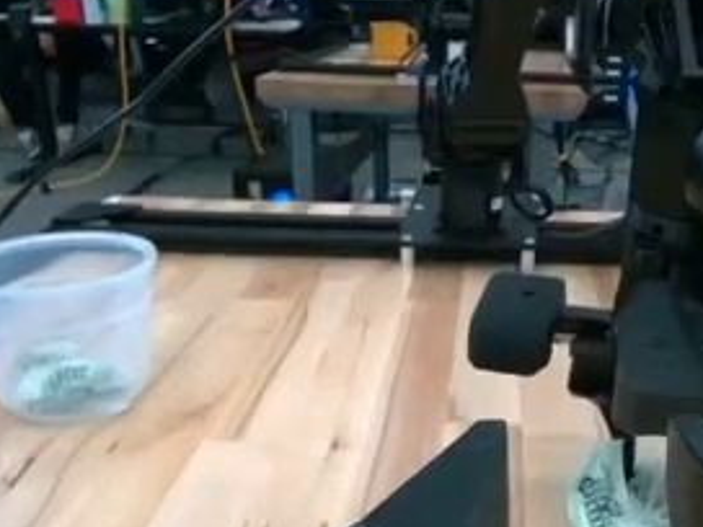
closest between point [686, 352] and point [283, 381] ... Point [686, 352]
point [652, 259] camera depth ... 0.336 meters
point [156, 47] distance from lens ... 3.989 meters
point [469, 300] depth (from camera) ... 0.666 meters
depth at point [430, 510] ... 0.077 meters
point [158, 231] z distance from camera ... 0.825 meters
